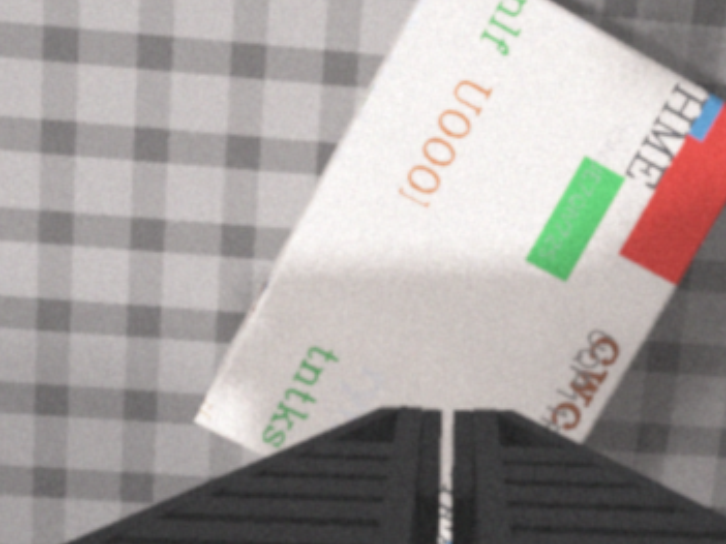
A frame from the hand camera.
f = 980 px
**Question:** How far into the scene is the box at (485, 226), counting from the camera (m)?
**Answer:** ~0.148 m

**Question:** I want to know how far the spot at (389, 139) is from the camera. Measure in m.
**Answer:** ~0.145 m

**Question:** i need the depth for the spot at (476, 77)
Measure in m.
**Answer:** ~0.143 m

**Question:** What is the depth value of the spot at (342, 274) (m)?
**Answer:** ~0.149 m

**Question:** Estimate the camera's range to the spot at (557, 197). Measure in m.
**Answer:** ~0.147 m

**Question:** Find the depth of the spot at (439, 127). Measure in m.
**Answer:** ~0.145 m

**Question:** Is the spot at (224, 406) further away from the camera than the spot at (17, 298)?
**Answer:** no

